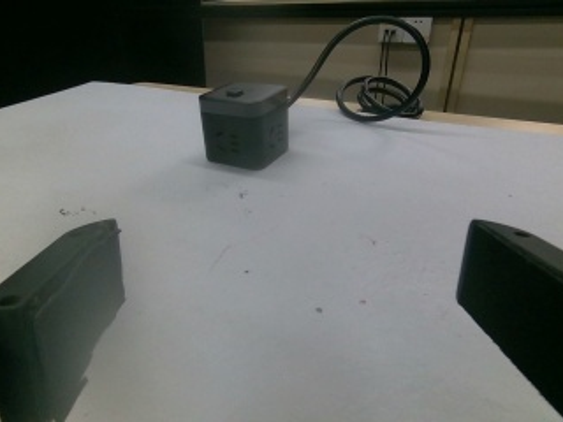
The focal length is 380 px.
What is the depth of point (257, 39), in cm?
158.4
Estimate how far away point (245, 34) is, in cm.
159.8
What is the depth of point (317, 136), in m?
0.379
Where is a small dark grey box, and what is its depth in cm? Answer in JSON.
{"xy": [243, 108], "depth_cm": 29.4}
